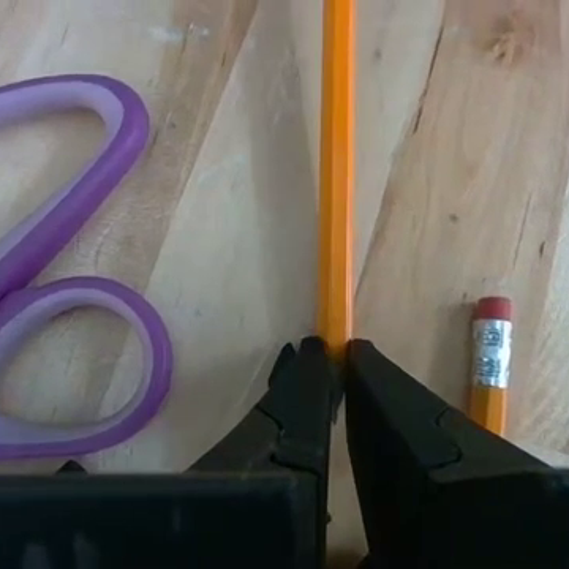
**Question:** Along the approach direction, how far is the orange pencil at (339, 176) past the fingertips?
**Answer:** 1.7 cm

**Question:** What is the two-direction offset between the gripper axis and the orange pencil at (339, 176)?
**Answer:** left by 0.1 cm, then up by 3.8 cm

